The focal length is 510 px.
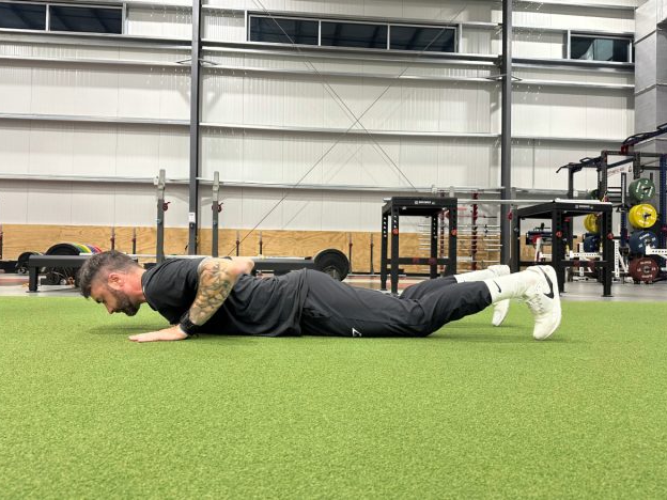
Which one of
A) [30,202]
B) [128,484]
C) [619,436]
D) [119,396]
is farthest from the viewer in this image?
[30,202]

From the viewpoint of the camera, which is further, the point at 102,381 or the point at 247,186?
the point at 247,186

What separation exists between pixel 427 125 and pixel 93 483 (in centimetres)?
1079

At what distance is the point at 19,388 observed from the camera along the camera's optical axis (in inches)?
60.5

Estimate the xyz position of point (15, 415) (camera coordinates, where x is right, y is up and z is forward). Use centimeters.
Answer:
(-79, -41, 127)

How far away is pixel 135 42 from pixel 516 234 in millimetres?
8385

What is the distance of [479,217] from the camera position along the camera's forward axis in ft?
35.3

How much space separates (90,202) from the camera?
33.6 ft

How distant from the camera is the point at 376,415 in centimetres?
130

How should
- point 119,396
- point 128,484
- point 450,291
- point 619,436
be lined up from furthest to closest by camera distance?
point 450,291 → point 119,396 → point 619,436 → point 128,484

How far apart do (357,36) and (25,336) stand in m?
9.95

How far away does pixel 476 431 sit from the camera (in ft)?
3.89

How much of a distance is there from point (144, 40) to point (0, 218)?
15.0 ft

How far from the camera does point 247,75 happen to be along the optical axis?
34.6 ft

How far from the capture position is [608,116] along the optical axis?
11312mm

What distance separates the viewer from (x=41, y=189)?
10.1m

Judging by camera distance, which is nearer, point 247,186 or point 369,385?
point 369,385

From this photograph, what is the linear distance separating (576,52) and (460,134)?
3367 millimetres

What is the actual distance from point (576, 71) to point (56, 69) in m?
10.9

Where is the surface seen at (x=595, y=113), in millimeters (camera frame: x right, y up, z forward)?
(5781, 3002, 11279)

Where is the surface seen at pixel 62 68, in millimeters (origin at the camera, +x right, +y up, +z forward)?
(-5434, 3633, 10200)

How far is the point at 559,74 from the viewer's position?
11227 millimetres

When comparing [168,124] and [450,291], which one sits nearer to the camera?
[450,291]
